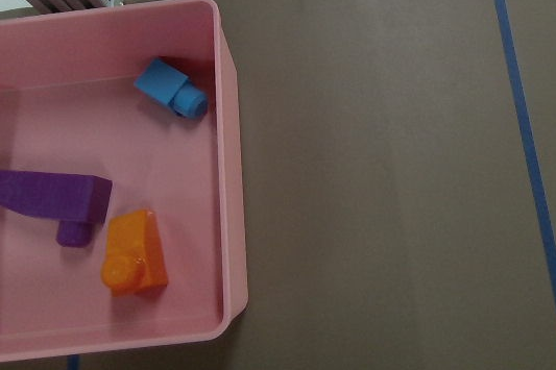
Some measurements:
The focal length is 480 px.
Query: What's the small blue block at pixel (161,82)'s width?
(a) 1.3 in
(b) 0.6 in
Result: (a) 1.3 in
Query: Before I go further, how long is the small blue block at pixel (161,82)?
(a) 0.3 in
(b) 2.4 in
(c) 1.2 in
(d) 0.6 in
Result: (b) 2.4 in
Query: Depth estimate for the purple sloped block at pixel (70,198), please.
(a) 8.6 in
(b) 15.3 in
Result: (b) 15.3 in
Query: Compute the norm of the vector from the purple sloped block at pixel (70,198) to the small blue block at pixel (161,82).
(a) 4.7 in
(b) 10.1 in
Result: (a) 4.7 in
Query: Looking at this photo, what's the depth of the small blue block at pixel (161,82)?
(a) 10.1 in
(b) 16.5 in
Result: (b) 16.5 in
